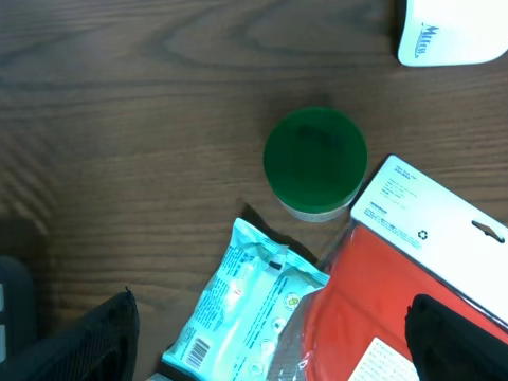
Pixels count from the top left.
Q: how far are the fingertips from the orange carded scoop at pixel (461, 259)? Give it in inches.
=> 8.6 inches
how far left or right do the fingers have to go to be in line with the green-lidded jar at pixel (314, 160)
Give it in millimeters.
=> right by 27 millimeters
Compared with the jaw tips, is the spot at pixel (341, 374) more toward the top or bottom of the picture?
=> bottom
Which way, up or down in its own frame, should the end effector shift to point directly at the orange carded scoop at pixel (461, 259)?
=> down
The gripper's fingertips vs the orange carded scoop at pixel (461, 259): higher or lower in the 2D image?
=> lower
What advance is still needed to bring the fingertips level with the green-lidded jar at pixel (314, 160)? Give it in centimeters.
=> 12.9 centimeters
